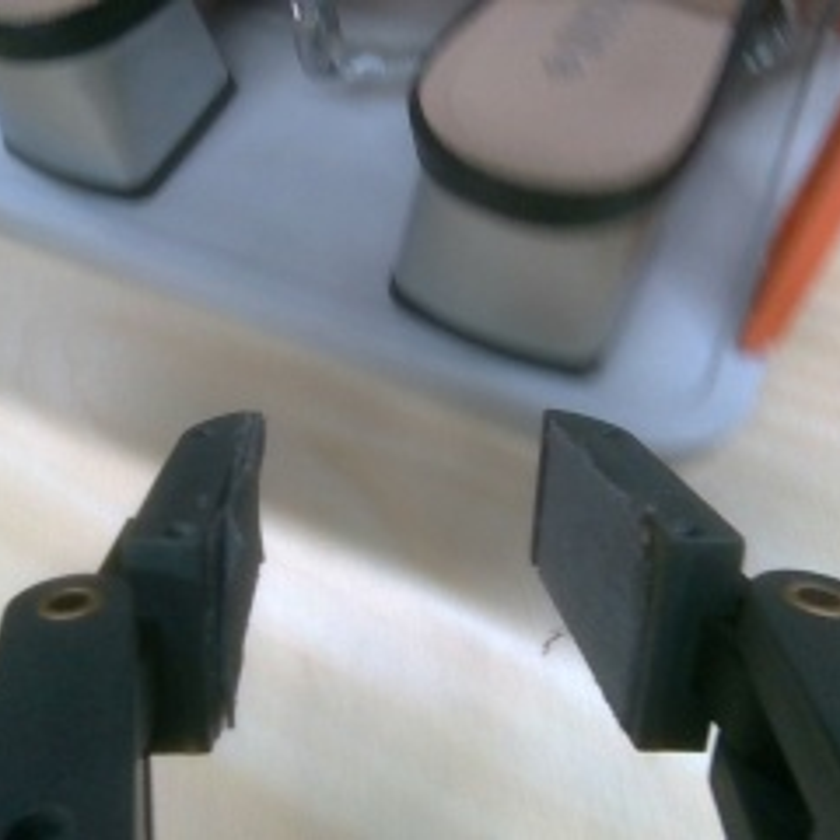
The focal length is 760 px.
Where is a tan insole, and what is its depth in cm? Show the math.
Location: (565, 82)
Edges: (421, 96), (708, 96)
Size in the image = 708 - 421 = 287 px
Actual size ≈ 4.7 cm
Depth = focal length * actual size / size in the image = 760 * 4.7 / 287 = 12.4 cm
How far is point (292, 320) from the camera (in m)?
0.179
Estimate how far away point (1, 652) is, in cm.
6.2
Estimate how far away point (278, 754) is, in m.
0.150
